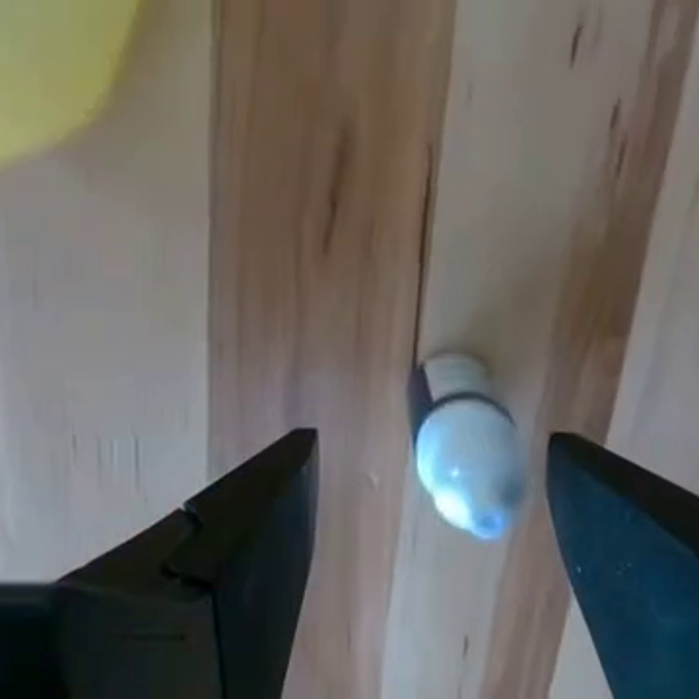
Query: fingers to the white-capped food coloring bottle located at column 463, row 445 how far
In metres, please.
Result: 0.012
